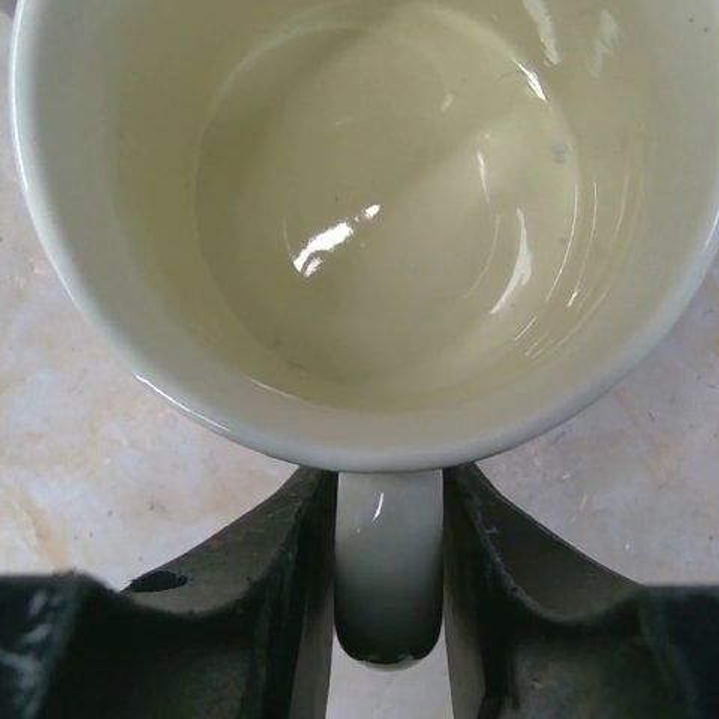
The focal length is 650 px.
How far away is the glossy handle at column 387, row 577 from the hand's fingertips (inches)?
Approximately 2.2 in
